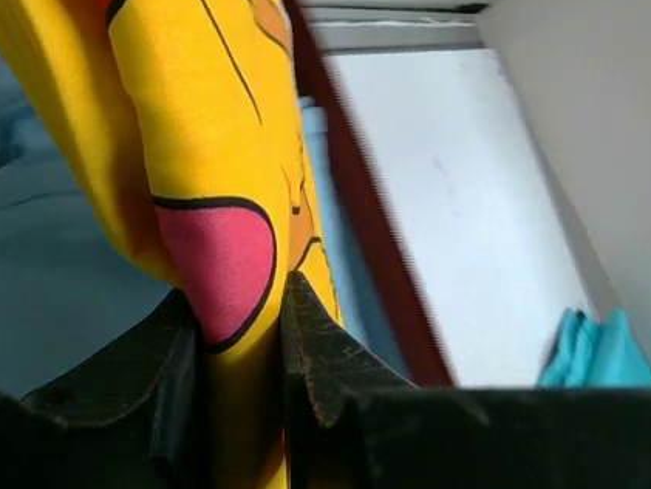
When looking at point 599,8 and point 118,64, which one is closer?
point 118,64

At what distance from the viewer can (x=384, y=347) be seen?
12.12 inches

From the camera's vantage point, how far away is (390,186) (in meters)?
0.544

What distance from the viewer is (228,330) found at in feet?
0.342

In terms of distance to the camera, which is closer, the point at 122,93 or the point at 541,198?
the point at 122,93

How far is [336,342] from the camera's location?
0.318 ft

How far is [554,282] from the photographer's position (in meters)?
0.770

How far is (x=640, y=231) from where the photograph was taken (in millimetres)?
796

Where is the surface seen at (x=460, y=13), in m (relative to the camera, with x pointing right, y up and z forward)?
(0.176, 0.303, 0.796)

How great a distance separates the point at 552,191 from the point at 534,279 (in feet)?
0.545

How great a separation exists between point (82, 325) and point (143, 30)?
0.161 m

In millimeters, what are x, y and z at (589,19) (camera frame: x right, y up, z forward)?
(317, 271, 741)

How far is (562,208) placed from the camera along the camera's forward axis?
2.744 feet

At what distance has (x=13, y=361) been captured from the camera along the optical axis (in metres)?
0.205

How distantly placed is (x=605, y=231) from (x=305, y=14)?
0.655 metres

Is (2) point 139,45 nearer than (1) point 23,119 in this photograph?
Yes

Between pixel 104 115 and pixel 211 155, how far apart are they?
0.018 meters
